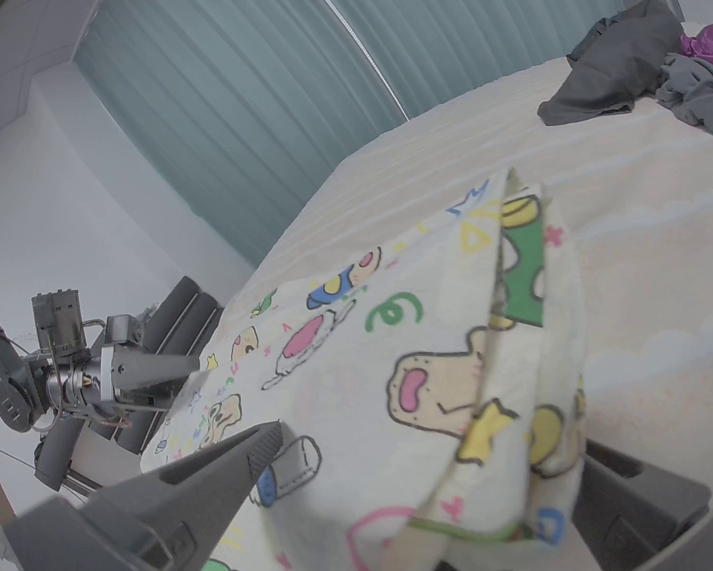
Q: Find the distance between the spot at pixel 407,262 and the camera. Reply in plain English.
A: The camera sees the spot at pixel 407,262 at a depth of 3.6 inches.
Q: Find the distance between the spot at pixel 246,338 and the camera. Reply in plain English.
A: The camera sees the spot at pixel 246,338 at a depth of 7.2 inches.
Q: Find the distance between the spot at pixel 248,273 and the camera. Reply in plain English.
A: The camera sees the spot at pixel 248,273 at a depth of 86.0 inches.
Q: Find the distance between the spot at pixel 334,141 and the camera. Reply in plain English.
A: The camera sees the spot at pixel 334,141 at a depth of 54.3 inches.
Q: Find the distance between the spot at pixel 454,124 and the camera. Reply in plain English.
A: The camera sees the spot at pixel 454,124 at a depth of 17.9 inches.
Q: Find the distance between the spot at pixel 502,336 and the camera. Reply in plain English.
A: The camera sees the spot at pixel 502,336 at a depth of 2.3 inches.
Q: How far is the spot at pixel 407,262 away from the spot at pixel 246,338? Reply in plain English.
A: The distance separating the spot at pixel 407,262 and the spot at pixel 246,338 is roughly 5.8 inches.
Q: What depth would a depth sensor at the camera report for the spot at pixel 518,273? Reply in plain English.
A: In camera coordinates, the spot at pixel 518,273 has a depth of 2.5 inches.
